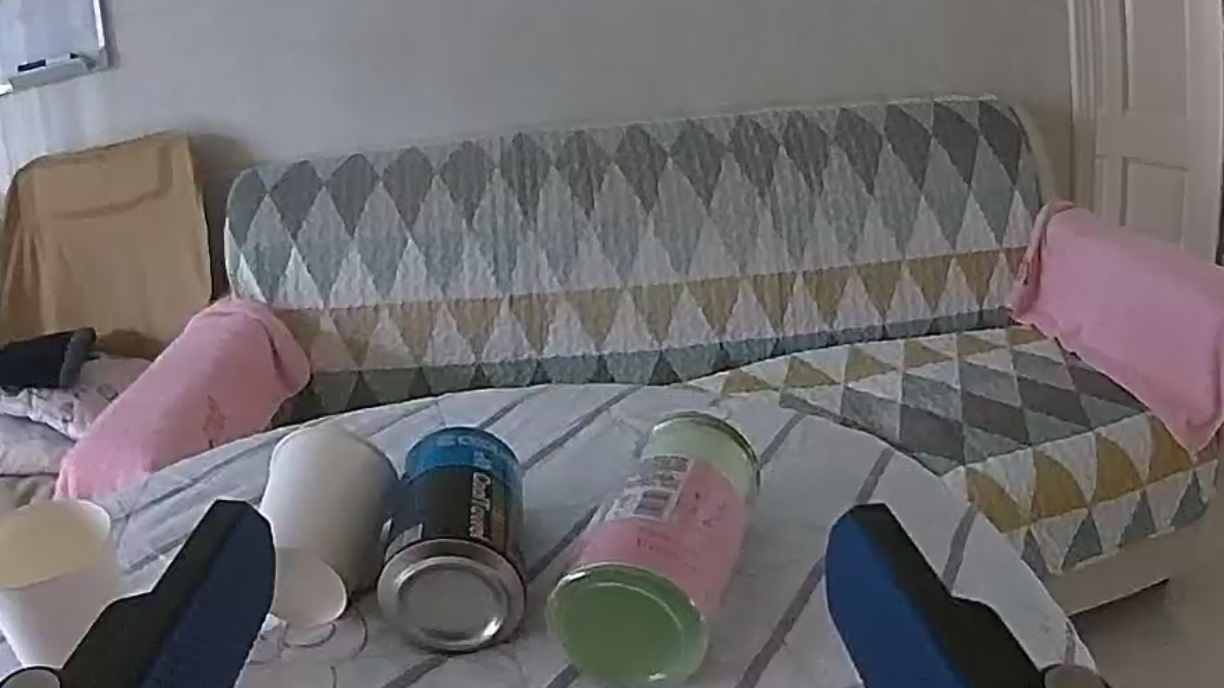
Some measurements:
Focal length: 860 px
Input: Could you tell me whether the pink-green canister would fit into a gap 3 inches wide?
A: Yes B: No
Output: A
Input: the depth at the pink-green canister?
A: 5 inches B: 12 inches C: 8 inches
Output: B
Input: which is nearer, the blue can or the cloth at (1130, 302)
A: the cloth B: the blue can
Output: B
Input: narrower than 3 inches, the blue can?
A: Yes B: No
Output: A
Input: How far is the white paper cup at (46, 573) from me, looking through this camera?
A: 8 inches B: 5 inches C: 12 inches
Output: C
